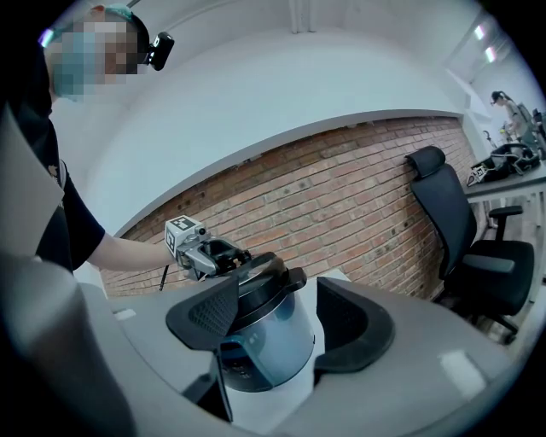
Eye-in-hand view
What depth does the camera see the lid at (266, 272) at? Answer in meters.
0.208m

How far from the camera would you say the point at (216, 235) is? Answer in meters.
0.660m

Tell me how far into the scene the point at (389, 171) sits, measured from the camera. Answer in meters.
0.577m

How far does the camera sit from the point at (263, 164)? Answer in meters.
0.658m

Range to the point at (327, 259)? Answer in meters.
0.586m

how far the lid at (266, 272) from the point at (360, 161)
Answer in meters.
0.735m

